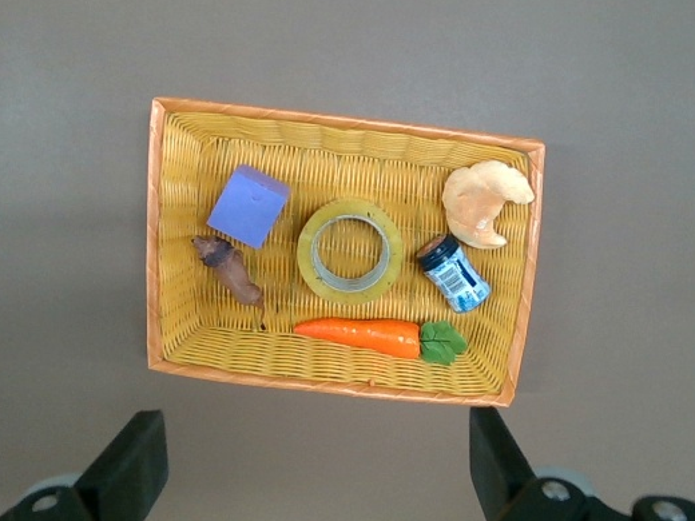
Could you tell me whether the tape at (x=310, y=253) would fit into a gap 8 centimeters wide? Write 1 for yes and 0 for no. 0
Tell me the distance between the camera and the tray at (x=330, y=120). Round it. 50 centimeters.
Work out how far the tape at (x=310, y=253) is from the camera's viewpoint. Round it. 54 centimeters.
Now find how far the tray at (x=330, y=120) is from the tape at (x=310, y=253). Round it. 14 centimeters.
